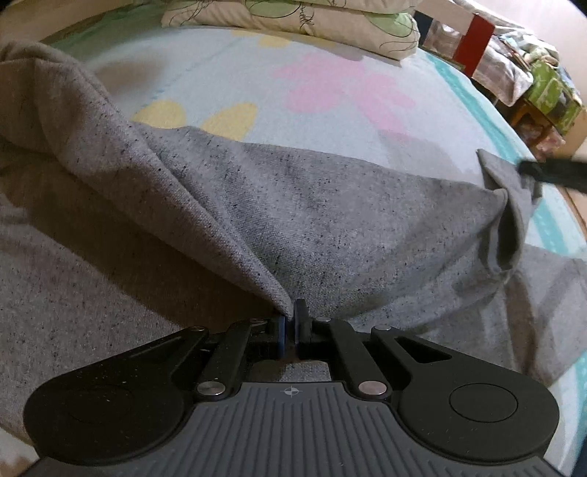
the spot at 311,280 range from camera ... 5.9 in
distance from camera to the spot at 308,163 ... 7.3 in
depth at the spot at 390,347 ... 3.1 in
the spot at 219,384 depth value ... 2.4 in
